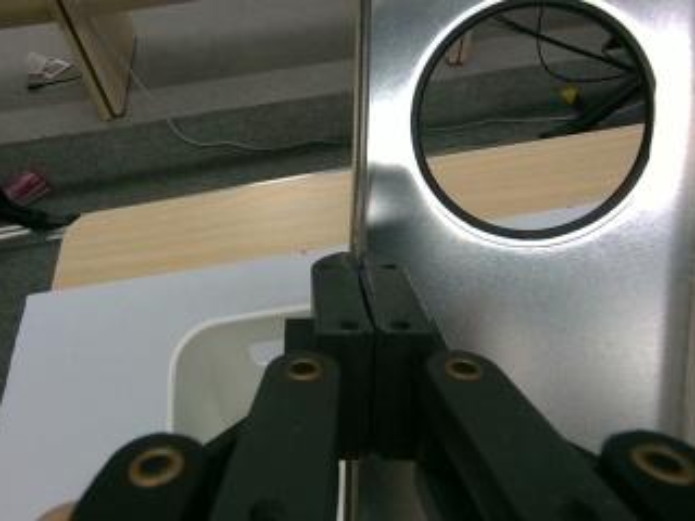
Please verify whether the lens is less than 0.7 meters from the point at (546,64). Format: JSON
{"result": false}
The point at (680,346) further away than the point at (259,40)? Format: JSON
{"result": false}
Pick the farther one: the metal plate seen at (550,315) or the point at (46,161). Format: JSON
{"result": "point at (46,161)"}
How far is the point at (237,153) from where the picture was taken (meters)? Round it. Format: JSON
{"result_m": 1.4}
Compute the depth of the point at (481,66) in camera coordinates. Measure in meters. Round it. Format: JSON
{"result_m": 1.7}
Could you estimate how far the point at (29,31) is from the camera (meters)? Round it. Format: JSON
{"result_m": 1.9}
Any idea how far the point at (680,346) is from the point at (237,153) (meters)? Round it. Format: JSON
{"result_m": 1.4}
